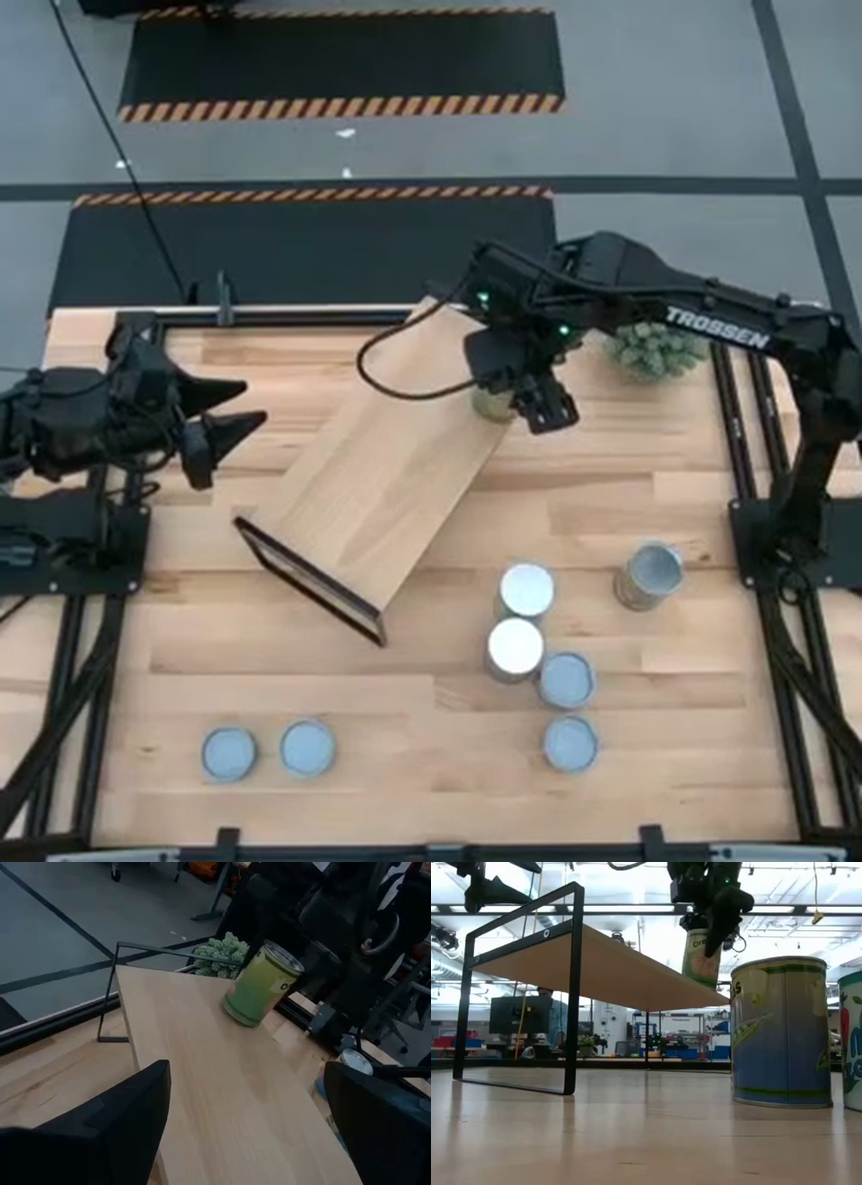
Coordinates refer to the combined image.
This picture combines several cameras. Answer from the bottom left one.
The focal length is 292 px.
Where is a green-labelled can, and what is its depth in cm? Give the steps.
Pixel: (262, 983)
Edges: (233, 1017), (287, 952)
Span in the image = √((287 − 233)² + (1017 − 952)²) = 85 px
Real span ≈ 11.2 cm
Depth = focal length × real span ÷ span in the image = 292 × 11.2 ÷ 85 = 38.5 cm
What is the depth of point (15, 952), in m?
1.813
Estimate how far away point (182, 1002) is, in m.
0.391
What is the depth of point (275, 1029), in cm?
71.4
